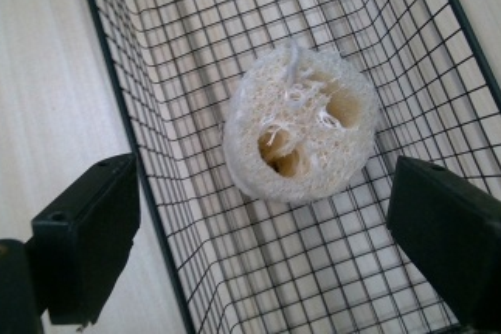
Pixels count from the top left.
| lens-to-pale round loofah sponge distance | 5 inches |
